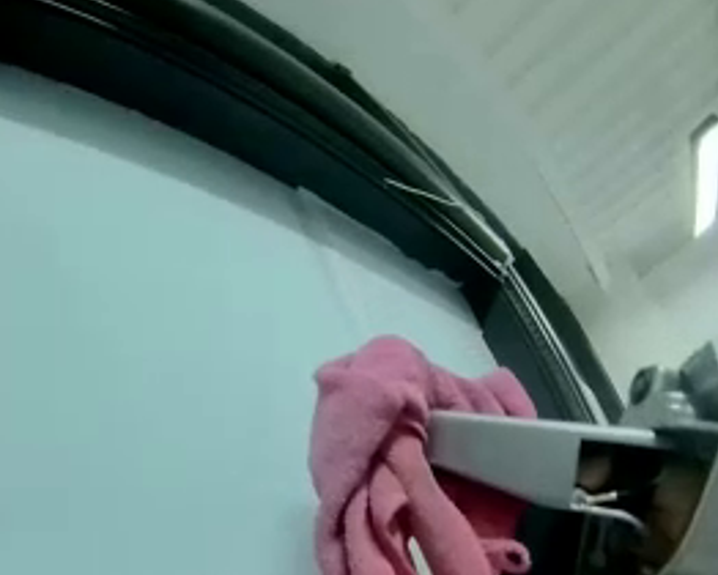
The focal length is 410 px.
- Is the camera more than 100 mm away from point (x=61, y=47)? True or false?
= True
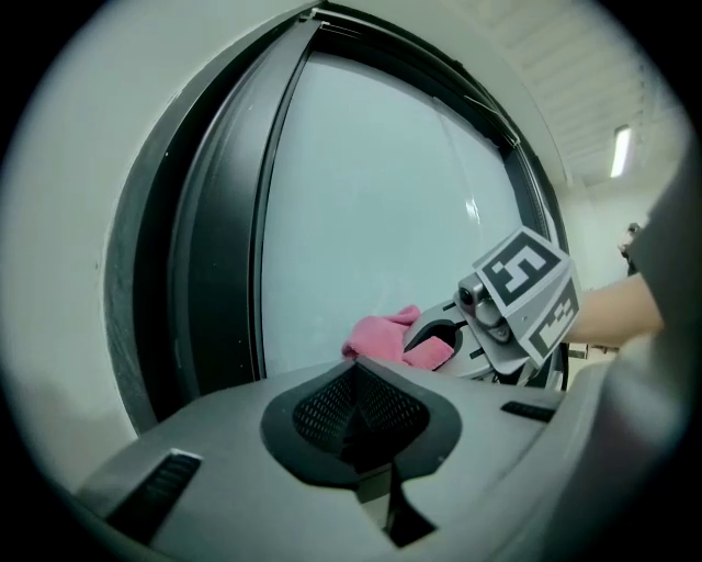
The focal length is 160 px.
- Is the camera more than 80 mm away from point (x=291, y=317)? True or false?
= True
